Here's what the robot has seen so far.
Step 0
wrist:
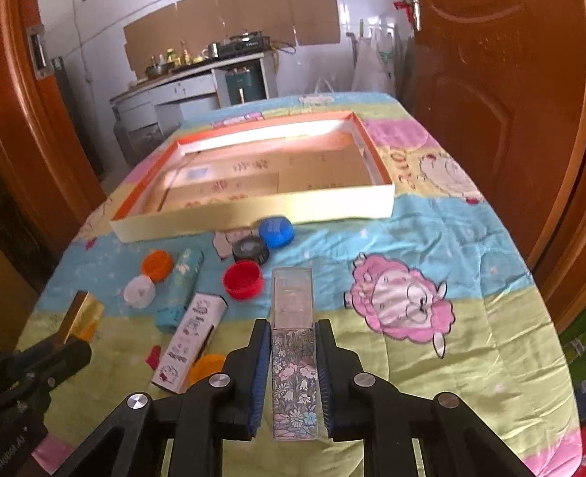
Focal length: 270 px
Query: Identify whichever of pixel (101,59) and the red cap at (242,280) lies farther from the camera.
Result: pixel (101,59)
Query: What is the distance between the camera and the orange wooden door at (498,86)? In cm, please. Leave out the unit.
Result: 42.2
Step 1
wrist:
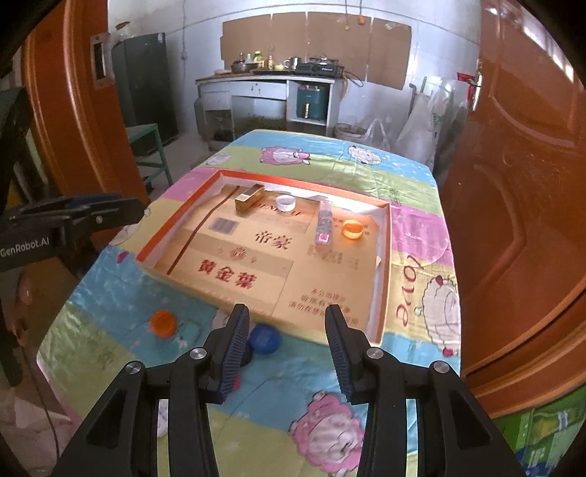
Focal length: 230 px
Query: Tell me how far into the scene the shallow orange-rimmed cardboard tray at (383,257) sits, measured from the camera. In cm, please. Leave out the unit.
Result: 27.5
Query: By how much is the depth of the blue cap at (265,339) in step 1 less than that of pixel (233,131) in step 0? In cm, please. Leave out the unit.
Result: 21.2
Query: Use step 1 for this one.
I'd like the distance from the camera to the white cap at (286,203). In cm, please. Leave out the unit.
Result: 35.0
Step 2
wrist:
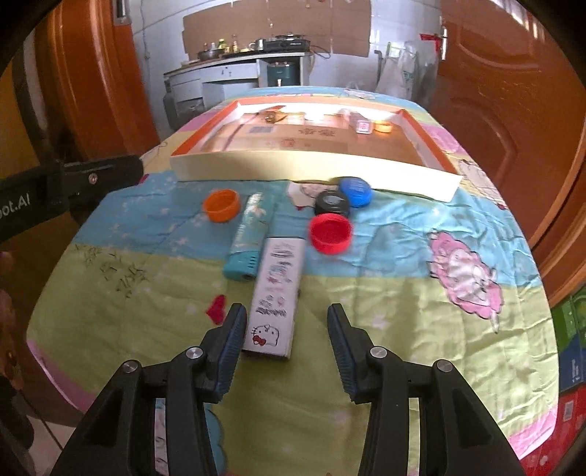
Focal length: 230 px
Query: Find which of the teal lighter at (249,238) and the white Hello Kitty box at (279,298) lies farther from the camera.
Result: teal lighter
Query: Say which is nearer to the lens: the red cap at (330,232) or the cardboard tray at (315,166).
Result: red cap
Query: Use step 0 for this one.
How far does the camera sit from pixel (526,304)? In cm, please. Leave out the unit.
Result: 15.2
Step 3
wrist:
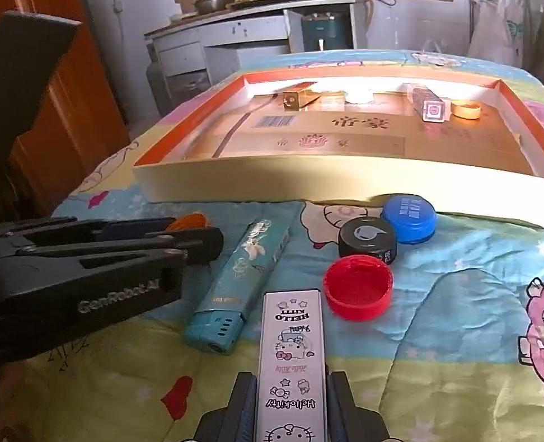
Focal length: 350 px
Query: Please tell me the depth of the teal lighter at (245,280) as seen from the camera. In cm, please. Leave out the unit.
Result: 16.1
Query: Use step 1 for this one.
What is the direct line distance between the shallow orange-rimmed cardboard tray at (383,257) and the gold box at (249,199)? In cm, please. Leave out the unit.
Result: 21.2
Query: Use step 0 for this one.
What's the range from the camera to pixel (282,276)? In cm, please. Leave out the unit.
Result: 13.1
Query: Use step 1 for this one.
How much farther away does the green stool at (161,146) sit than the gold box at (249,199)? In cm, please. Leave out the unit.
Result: 101.3
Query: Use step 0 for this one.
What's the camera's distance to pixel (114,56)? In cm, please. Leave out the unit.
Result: 169.9
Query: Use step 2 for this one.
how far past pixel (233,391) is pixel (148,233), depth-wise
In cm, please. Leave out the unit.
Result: 7.5
